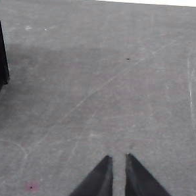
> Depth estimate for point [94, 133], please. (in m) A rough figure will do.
Roughly 0.31 meters
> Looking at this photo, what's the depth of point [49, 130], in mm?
Roughly 311 millimeters
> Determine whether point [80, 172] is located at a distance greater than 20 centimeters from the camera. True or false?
True
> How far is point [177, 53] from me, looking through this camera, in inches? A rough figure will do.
Roughly 19 inches
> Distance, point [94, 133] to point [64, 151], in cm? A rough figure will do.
Roughly 4 centimeters
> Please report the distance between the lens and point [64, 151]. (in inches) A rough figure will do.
Roughly 11 inches
